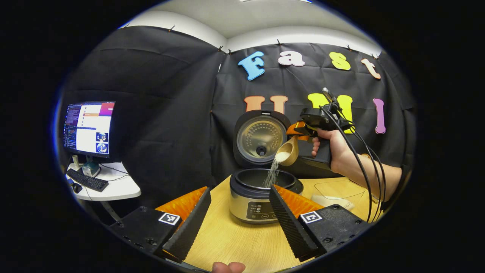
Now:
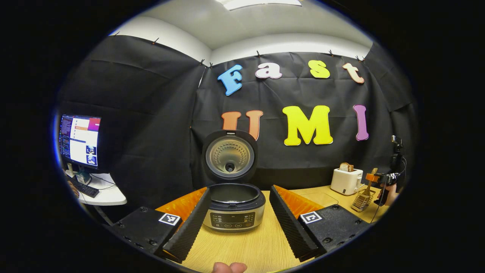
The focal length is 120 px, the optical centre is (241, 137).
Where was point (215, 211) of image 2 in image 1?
[254, 198]
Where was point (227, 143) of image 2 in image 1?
[261, 124]
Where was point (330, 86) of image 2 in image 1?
[351, 78]
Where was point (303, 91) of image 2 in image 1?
[326, 80]
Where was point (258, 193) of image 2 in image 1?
[294, 180]
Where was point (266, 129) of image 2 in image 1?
[292, 114]
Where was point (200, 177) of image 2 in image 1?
[219, 164]
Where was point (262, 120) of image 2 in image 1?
[287, 105]
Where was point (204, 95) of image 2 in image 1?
[224, 80]
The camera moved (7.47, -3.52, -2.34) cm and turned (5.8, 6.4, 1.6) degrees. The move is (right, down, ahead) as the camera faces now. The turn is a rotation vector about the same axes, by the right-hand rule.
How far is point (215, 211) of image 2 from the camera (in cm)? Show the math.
Same point in image 1: (254, 198)
Lens distortion: too large to triangulate
Depth by eye ≈ 24.3 cm
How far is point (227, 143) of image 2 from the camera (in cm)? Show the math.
Same point in image 1: (261, 124)
Lens distortion: small
Corrected for the turn = (261, 124) rotated by (-5.8, -6.4, -1.6) degrees = (247, 136)
Disparity in x = 247 − 227 = 20 px
Pixels from centre = 247 − 241 = 6 px
Depth = (focal length × move right − pixels from centre × move ahead) / disparity = (120 × 7.47 − 6 × (-2.34)) / 20 = (896.4 − (-14.04)) / 20 = 910.44 / 20 = 45.5 cm
